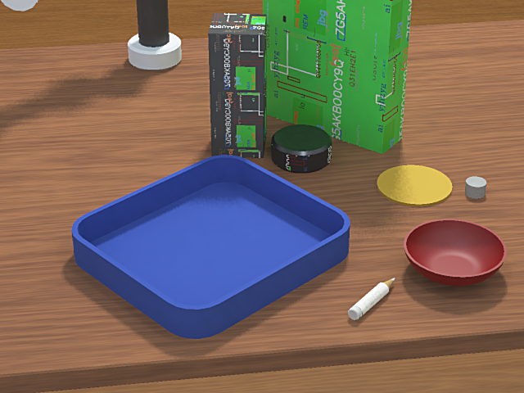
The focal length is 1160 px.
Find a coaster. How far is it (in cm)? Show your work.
Location: (414, 186)
Edges: (377, 186), (451, 186)
Apparent span = 451 − 377 = 74 px
Physical span ≈ 10.1 cm
Distance from the camera = focal length × physical span / apparent span = 1160 × 10.1 / 74 = 158.3 cm
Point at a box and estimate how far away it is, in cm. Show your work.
Location: (237, 83)
Edges: (237, 14), (237, 155)
Apparent span = 155 − 14 = 141 px
Physical span ≈ 19.8 cm
Distance from the camera = focal length × physical span / apparent span = 1160 × 19.8 / 141 = 162.9 cm
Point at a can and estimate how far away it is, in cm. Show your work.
Location: (301, 148)
Edges: (271, 149), (331, 149)
Apparent span = 331 − 271 = 60 px
Physical span ≈ 8.3 cm
Distance from the camera = focal length × physical span / apparent span = 1160 × 8.3 / 60 = 160.5 cm
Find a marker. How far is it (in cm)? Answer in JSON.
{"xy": [369, 300], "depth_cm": 134.0}
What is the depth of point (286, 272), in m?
1.354
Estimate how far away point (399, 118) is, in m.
1.658
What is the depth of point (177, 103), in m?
1.783
